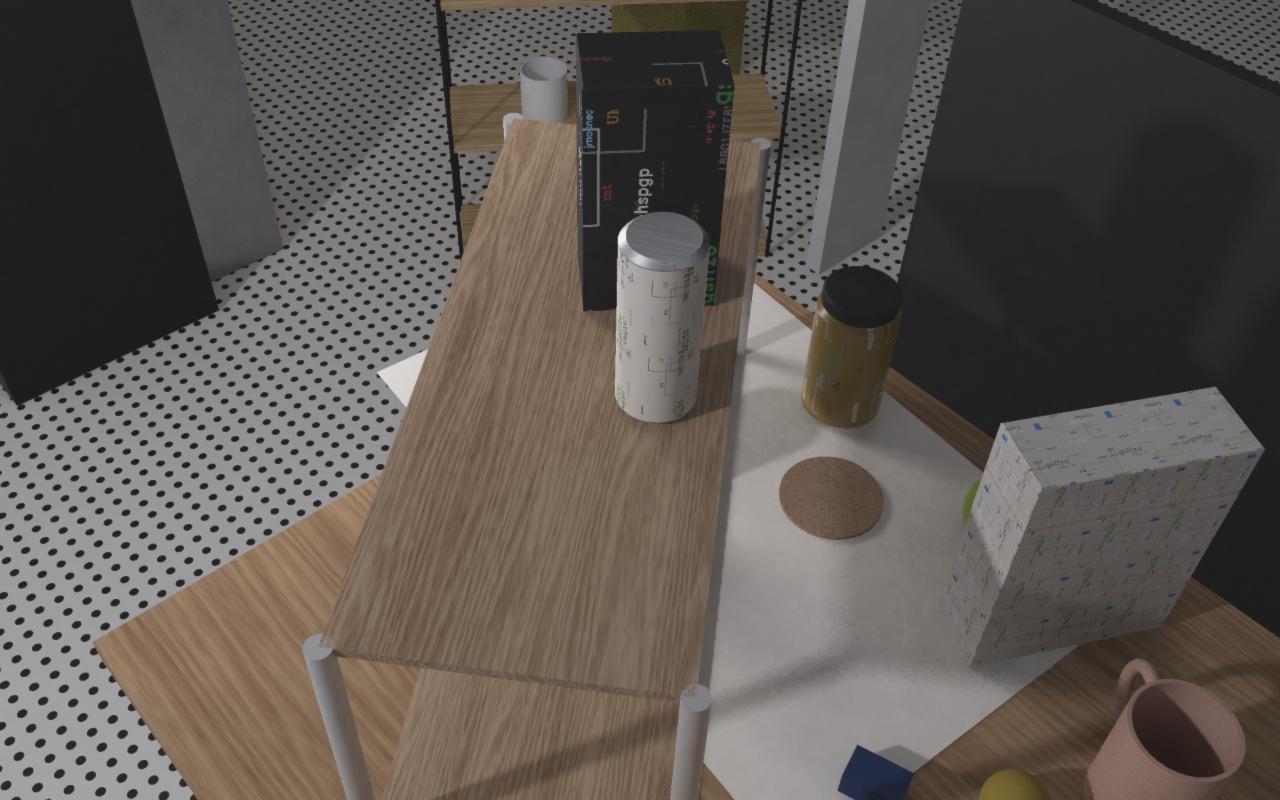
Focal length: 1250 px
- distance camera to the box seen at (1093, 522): 844 mm
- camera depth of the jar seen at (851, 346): 1043 mm
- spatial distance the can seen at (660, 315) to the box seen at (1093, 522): 344 mm
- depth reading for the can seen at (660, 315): 726 mm
